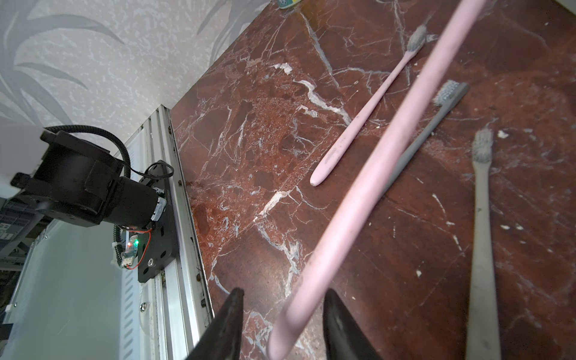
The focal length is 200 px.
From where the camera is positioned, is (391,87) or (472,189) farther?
(391,87)

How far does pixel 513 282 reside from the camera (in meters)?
0.119

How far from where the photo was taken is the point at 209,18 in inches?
18.39

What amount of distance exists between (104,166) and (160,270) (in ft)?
0.458

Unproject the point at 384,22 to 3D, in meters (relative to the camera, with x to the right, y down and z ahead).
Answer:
(0.129, -0.184, 0.252)

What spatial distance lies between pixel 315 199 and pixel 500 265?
0.432 feet

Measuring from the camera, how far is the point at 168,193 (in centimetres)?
33.2

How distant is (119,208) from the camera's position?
0.265 m

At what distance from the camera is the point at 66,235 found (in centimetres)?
49.3

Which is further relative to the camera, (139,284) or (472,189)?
(139,284)

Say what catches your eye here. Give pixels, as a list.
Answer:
- pink toothbrush (367, 187)

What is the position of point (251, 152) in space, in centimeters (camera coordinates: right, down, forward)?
(-4.1, -3.7, 28.0)

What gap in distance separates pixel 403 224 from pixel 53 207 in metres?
0.330

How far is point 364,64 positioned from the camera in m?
0.241

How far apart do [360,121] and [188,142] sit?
1.014 ft

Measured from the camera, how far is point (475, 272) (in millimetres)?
124

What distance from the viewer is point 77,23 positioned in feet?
1.276

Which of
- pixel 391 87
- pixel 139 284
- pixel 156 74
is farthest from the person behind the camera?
pixel 156 74
